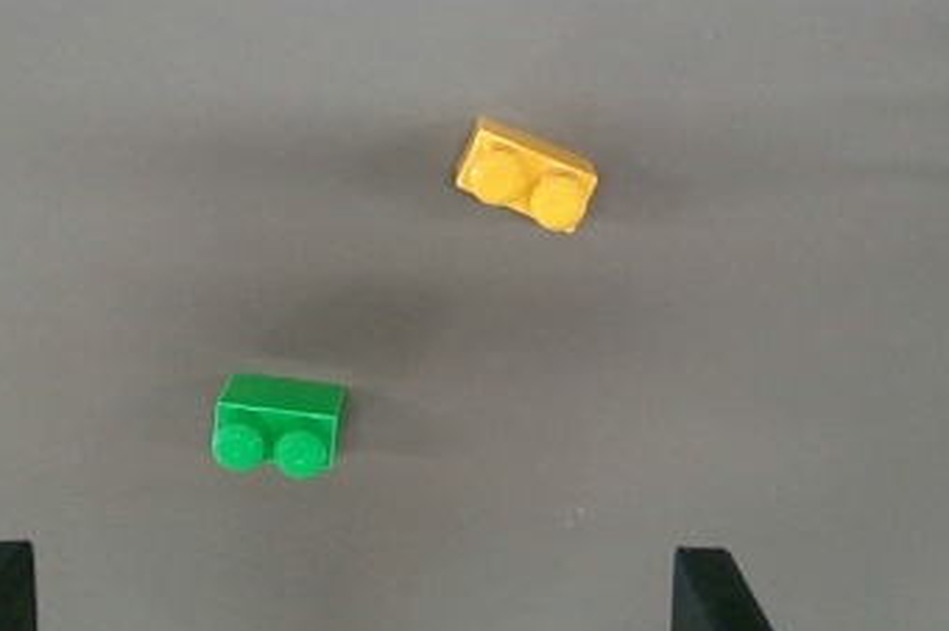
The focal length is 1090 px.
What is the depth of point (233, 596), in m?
0.619
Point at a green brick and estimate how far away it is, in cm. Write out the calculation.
Location: (272, 417)
Edge pixels: (215, 419), (337, 431)
Apparent size = √((337 - 215)² + (431 - 419)²) = 123 px
Actual size ≈ 6.2 cm
Depth = focal length · actual size / apparent size = 1090 · 6.2 / 123 = 54.9 cm
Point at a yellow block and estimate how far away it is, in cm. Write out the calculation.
Location: (520, 171)
Edge pixels: (464, 151), (588, 201)
Apparent size = √((588 - 464)² + (201 - 151)²) = 134 px
Actual size ≈ 6.3 cm
Depth = focal length · actual size / apparent size = 1090 · 6.3 / 134 = 51.2 cm
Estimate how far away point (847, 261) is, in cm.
56.4
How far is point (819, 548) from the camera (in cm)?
60.4
